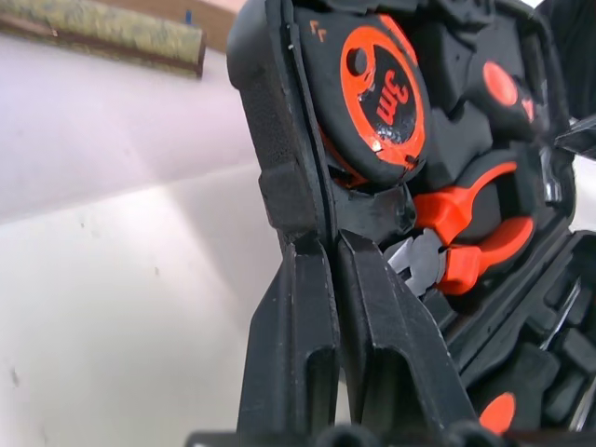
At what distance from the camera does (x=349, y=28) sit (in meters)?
0.109

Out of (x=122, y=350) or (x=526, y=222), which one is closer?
(x=122, y=350)

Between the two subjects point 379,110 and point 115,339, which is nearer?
point 379,110

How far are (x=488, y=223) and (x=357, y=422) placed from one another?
0.124 metres

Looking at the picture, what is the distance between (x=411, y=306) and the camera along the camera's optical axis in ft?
0.224

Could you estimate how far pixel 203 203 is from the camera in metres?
0.202

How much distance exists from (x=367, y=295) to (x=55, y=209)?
0.556 feet

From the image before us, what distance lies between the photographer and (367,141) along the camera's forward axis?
105 mm

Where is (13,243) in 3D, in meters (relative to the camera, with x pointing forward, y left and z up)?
(0.154, 0.121, -0.008)

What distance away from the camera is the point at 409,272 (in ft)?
0.395

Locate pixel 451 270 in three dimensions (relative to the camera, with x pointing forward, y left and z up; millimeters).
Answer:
(130, -54, -16)

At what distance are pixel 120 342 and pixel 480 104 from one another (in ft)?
0.568

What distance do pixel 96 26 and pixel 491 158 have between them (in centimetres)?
31.1

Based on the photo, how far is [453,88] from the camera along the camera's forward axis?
0.143 metres

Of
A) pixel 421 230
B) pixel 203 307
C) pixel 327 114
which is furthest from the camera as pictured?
pixel 203 307

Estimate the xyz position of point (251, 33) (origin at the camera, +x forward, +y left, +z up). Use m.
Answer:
(0.092, 0.012, 0.049)

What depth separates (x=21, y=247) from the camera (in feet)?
0.504

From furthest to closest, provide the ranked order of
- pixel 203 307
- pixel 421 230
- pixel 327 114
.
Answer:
1. pixel 203 307
2. pixel 421 230
3. pixel 327 114

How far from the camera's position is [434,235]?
12.9 cm

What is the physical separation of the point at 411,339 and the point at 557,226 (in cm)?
16.0

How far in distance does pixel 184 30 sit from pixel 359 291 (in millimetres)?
322

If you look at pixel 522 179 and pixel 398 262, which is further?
pixel 522 179

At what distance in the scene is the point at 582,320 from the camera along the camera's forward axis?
0.167m
